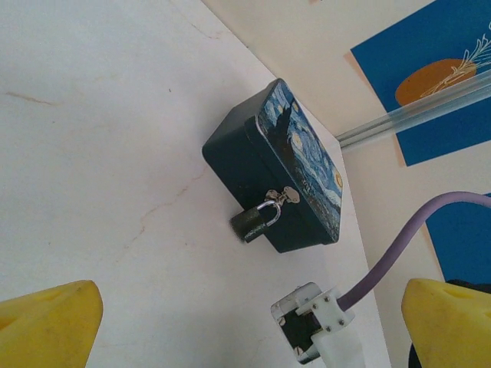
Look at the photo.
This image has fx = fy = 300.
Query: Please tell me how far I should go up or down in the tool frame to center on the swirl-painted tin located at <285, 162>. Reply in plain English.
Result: The gripper's vertical error to the swirl-painted tin located at <285, 162>, expressed in its own frame, is 0.04 m down.
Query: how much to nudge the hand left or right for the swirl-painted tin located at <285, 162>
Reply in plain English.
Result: Probably 0.03 m to the right.
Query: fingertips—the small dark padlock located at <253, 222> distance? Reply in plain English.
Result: The small dark padlock located at <253, 222> is 0.22 m away.
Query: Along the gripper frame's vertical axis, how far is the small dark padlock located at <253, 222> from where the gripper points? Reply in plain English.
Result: The up/down move of the end effector in its own frame that lines it up with the small dark padlock located at <253, 222> is 0.11 m down.
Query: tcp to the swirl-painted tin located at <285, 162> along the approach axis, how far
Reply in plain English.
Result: 0.21 m ahead.
